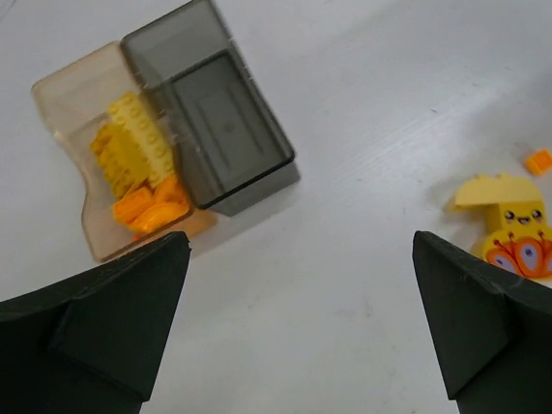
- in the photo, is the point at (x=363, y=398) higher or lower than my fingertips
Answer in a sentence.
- In the photo, the point at (x=363, y=398) appears lower than the fingertips.
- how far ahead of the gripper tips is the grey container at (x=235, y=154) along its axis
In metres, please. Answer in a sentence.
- Along where the gripper points, the separation between its tips and the grey container at (x=235, y=154) is 0.162 m.
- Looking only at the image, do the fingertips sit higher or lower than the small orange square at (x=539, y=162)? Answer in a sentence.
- In the image, the fingertips appear lower than the small orange square at (x=539, y=162).
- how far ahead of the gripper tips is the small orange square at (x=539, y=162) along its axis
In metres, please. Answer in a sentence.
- Along where the gripper points, the separation between its tips and the small orange square at (x=539, y=162) is 0.131 m.
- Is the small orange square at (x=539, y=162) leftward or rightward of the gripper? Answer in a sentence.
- With respect to the fingers, the small orange square at (x=539, y=162) is located on the right.
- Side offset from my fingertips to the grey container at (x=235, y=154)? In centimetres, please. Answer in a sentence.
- Lining my fingers up with the grey container at (x=235, y=154) takes a sideways move of 6.2 cm left.
